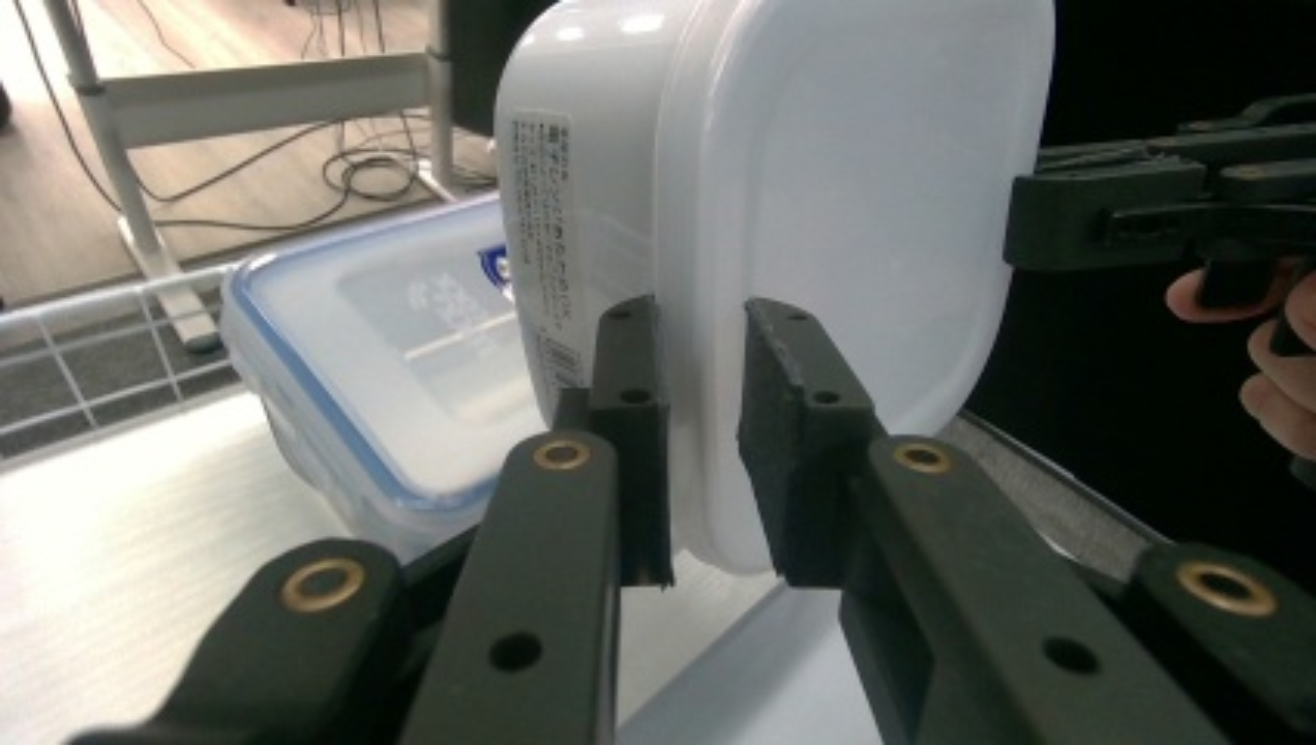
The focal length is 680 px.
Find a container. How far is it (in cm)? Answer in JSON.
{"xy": [765, 147], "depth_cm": 12.1}
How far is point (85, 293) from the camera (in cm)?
138.3
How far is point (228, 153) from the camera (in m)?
1.865
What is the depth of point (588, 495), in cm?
6.9
